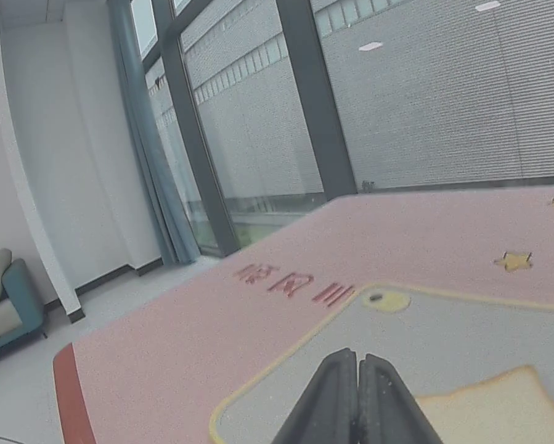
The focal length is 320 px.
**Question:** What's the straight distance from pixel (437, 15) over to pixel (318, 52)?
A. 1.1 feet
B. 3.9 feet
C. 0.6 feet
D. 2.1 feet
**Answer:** D

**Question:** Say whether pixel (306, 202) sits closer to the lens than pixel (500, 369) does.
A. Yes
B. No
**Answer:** B

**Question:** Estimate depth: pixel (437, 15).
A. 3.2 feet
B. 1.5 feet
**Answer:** A

